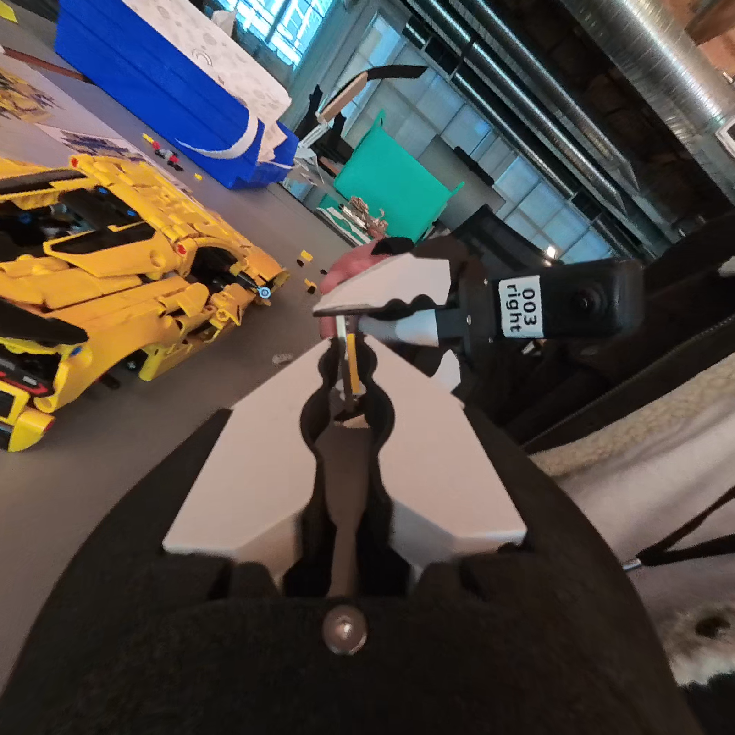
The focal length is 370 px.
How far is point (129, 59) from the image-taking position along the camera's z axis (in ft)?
1.517

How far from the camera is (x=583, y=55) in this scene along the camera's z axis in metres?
4.204

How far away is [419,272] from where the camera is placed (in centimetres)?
18.6

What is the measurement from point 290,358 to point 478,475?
24.4 cm

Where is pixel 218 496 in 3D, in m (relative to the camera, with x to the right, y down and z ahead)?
(-0.029, 0.025, 0.071)

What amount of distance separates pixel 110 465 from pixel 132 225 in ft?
0.362

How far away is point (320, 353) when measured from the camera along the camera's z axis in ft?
0.391

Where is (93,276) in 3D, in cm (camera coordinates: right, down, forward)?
(-11.2, -3.7, 14.8)

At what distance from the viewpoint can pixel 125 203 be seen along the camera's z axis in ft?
0.581

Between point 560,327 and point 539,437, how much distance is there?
0.437 feet

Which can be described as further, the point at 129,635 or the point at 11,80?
the point at 11,80

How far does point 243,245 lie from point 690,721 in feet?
1.069

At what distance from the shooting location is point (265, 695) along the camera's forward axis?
4.3 centimetres

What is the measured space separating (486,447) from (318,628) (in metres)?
0.052

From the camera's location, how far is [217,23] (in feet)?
1.885

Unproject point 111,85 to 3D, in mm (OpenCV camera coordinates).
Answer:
(-338, -371, 479)

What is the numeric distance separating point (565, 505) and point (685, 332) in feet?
1.029

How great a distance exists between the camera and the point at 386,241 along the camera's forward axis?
238mm

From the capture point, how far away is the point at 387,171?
137.0 centimetres

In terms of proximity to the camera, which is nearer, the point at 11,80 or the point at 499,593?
the point at 499,593
